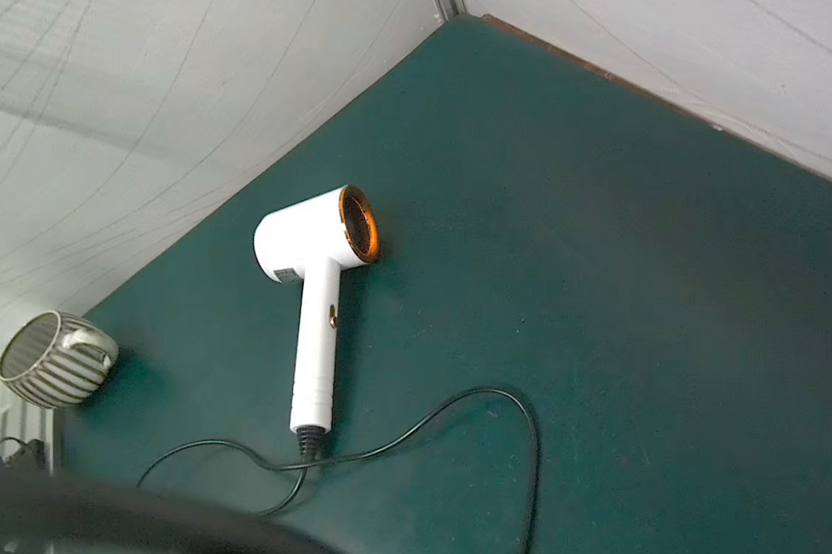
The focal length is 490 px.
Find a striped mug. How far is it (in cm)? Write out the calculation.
Position in the image: (57, 356)
Opposite edges: (16, 334), (97, 388)
Apparent span = √((97 − 16)² + (388 − 334)²) = 97 px
True span ≈ 11.0 cm
Distance from the camera = focal length × true span / apparent span = 490 × 11.0 / 97 = 55.6 cm
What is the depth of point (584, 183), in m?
0.486
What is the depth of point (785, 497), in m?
0.297
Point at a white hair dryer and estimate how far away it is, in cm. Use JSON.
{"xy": [317, 239], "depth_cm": 48.6}
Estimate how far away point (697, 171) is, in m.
0.444
